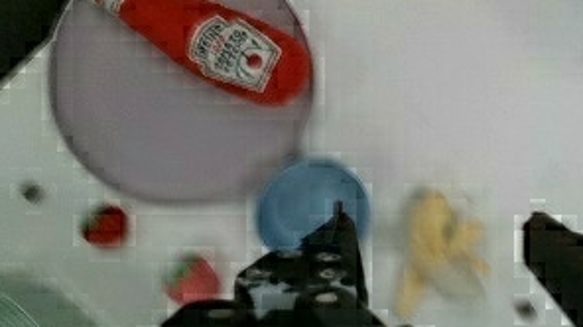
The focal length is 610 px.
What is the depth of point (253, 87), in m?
0.58
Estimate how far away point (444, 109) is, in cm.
62.0
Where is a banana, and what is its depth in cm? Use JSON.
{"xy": [436, 245], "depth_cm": 61.8}
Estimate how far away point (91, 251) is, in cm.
60.4
